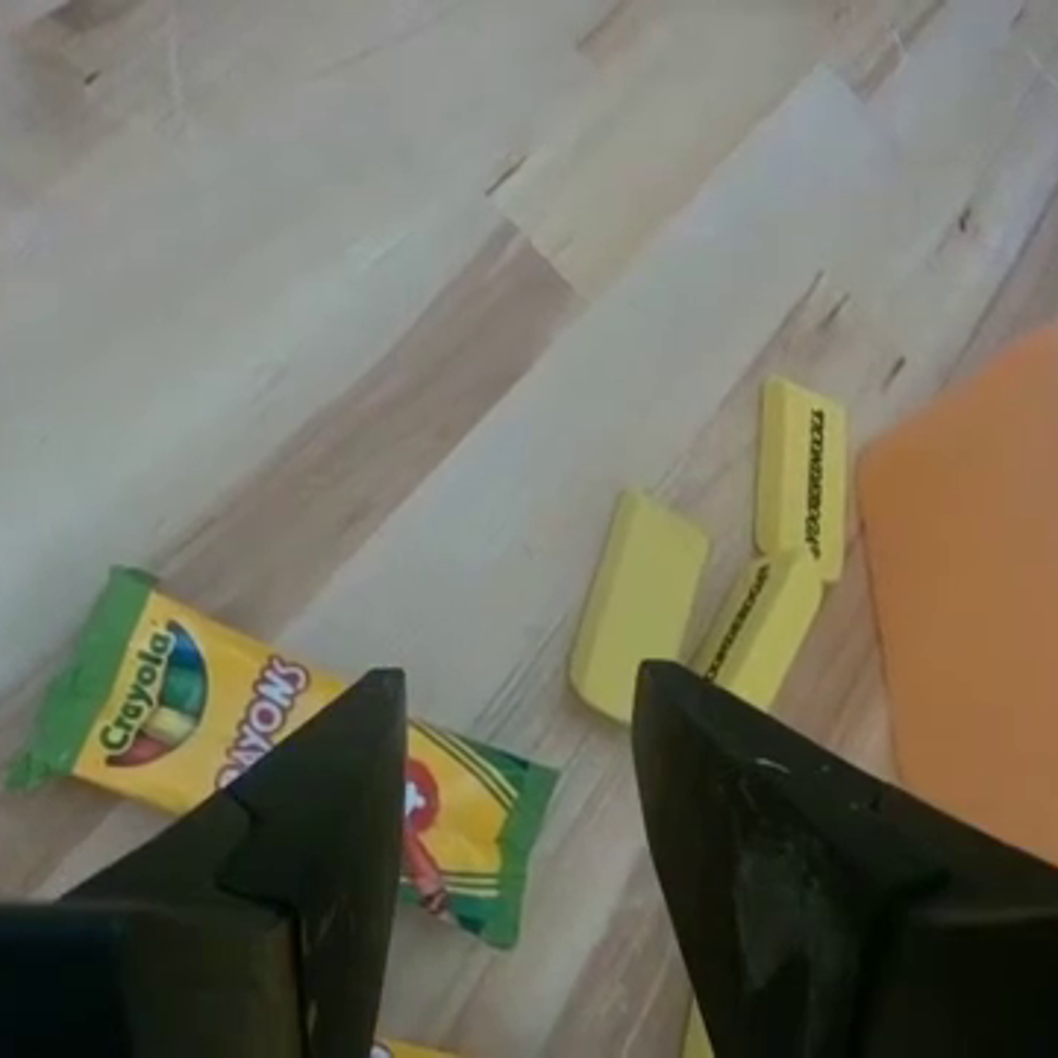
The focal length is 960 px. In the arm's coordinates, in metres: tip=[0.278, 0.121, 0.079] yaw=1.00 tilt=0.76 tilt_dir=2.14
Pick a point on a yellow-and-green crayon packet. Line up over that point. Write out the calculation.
Yellow-and-green crayon packet: pixel (207, 706)
Where the gripper would land: (326, 770)
Gap right in the image ≈ -0.027 m
Gap up in the image ≈ 0.009 m
Image right, in the arm's axes = (cos(yaw), sin(yaw)) = (cos(1.00), sin(1.00)) = (0.540, 0.841)
Image up, in the arm's axes = (-sin(yaw), cos(yaw)) = (-0.841, 0.540)
Move = gap right × image right + gap up × image up = -0.027 × (0.540, 0.841) + 0.009 × (-0.841, 0.540) = (-0.022, -0.018) m
Goal = tip + move = (0.278, 0.121) + (-0.022, -0.018) = (0.256, 0.103) m
Distance to move = √((-0.022)² + (-0.018)²) = 0.028 m
Lined up before moving (within 0.02 m)? 0.028 ≥ 0.02, so no
